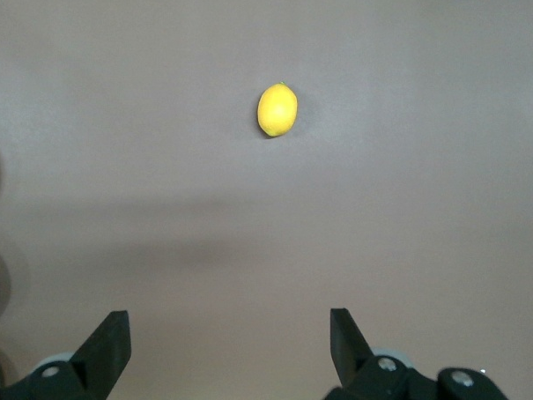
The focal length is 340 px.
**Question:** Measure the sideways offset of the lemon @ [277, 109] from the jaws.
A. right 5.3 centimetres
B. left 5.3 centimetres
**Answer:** A

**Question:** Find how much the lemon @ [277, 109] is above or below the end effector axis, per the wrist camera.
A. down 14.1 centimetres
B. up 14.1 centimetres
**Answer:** B

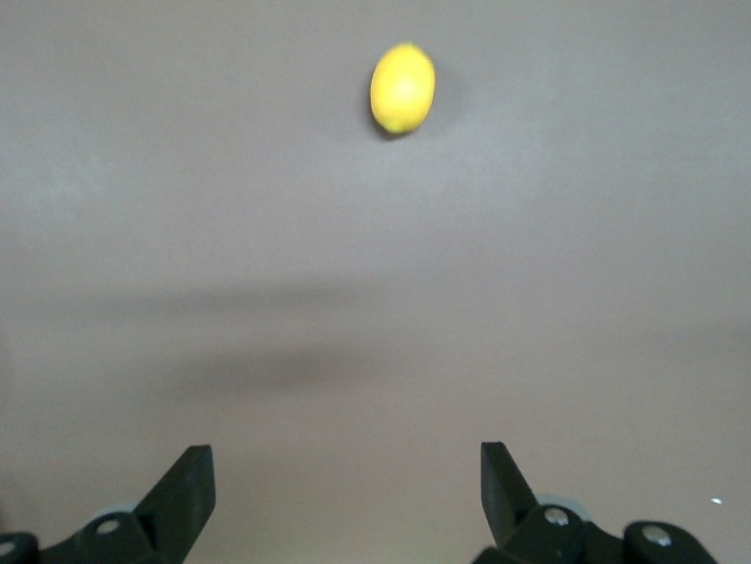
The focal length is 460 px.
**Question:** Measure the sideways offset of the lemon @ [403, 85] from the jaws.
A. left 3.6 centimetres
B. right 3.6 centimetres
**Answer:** B

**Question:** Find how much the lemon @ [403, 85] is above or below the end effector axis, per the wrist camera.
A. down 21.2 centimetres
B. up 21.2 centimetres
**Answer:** B

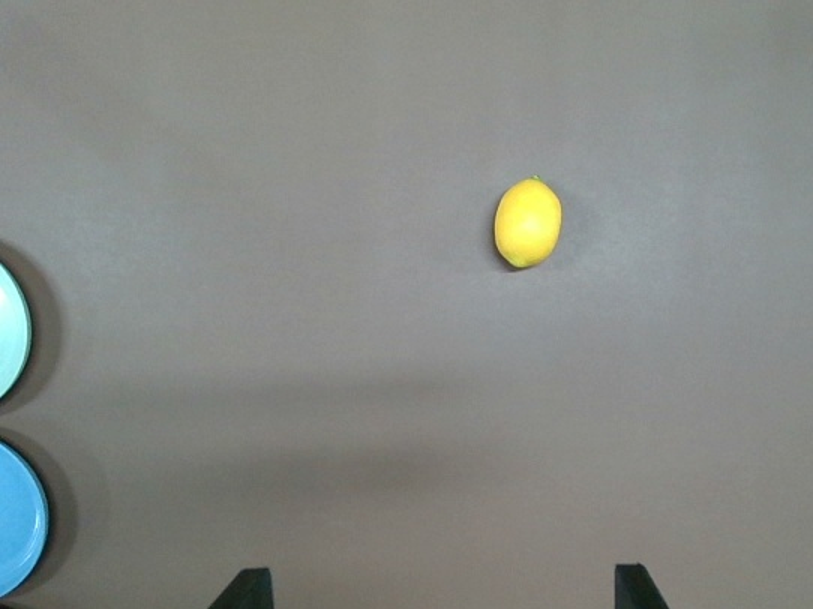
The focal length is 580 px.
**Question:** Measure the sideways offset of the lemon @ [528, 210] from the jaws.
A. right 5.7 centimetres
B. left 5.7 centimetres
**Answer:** A

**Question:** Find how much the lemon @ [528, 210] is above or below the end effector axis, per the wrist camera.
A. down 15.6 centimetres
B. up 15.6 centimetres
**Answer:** B

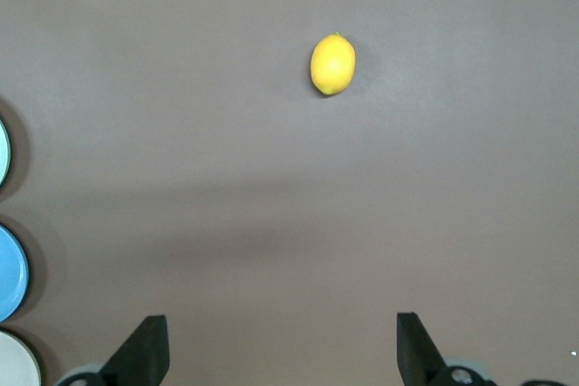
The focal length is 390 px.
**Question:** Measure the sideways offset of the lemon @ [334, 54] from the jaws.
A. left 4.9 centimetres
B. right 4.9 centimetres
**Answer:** B

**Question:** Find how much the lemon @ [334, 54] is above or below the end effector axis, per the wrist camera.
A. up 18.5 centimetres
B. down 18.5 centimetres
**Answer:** A

